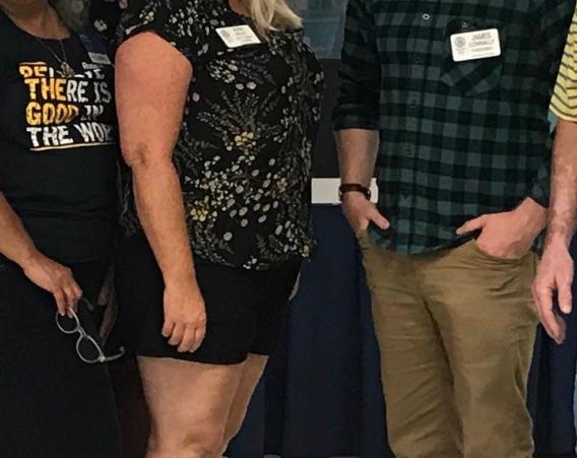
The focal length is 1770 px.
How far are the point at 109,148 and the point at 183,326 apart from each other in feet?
1.09

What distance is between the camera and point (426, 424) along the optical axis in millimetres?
3102

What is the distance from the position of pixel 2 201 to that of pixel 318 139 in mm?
2611

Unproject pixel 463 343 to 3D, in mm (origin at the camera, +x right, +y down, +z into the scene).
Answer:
(291, 190, 2947)

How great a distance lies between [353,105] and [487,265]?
1.31ft

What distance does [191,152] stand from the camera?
9.46 feet

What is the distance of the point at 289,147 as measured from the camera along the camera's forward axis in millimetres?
2962

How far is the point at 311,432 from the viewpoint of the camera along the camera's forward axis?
15.1 feet

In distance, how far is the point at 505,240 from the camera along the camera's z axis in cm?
291

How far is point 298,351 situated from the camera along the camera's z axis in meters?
4.49

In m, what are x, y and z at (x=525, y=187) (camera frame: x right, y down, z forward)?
(0.39, -0.07, 2.94)

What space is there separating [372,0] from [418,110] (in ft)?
0.73

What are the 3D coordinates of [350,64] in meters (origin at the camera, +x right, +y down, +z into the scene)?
(0.11, -0.29, 3.11)

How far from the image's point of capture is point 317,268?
447 centimetres

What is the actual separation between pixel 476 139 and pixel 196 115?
18.2 inches

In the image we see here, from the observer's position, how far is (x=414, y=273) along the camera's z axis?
3.01m

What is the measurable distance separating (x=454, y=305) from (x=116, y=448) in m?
0.62

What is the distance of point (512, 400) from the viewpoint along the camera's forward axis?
2960mm
